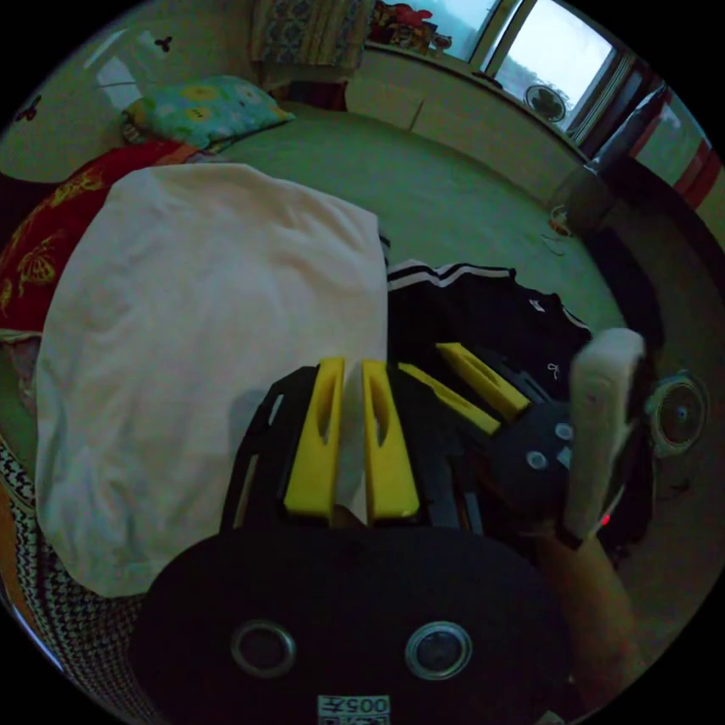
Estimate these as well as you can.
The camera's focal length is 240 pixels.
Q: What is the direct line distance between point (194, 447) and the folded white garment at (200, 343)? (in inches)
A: Approximately 3.1 inches.
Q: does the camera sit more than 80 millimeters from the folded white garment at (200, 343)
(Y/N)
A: Y
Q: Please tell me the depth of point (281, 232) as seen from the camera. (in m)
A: That's 0.215 meters.
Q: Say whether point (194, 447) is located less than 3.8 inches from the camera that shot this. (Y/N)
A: N
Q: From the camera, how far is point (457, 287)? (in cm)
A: Its depth is about 40.0 centimeters.
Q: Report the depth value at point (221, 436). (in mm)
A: The camera is 154 millimeters from point (221, 436).
